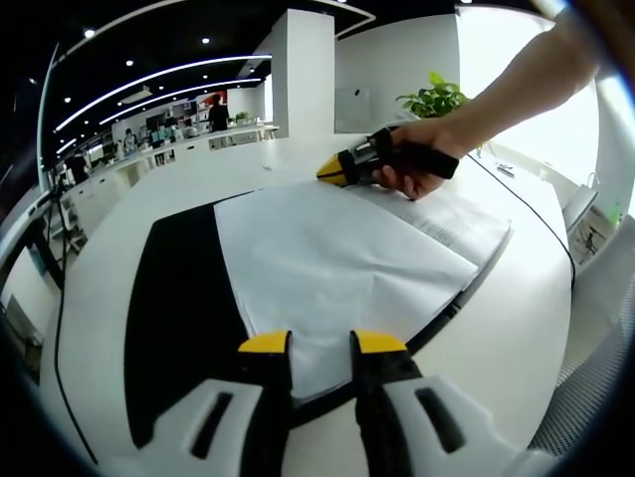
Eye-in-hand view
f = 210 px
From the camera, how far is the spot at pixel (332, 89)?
247.6 centimetres
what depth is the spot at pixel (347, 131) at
328.7 centimetres
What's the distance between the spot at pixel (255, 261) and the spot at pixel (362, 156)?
20.6 centimetres
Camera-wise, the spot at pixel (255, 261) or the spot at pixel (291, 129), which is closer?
the spot at pixel (255, 261)
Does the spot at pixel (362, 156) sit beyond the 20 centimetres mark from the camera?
yes
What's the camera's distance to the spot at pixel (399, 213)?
23.9 centimetres
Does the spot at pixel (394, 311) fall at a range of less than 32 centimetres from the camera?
yes
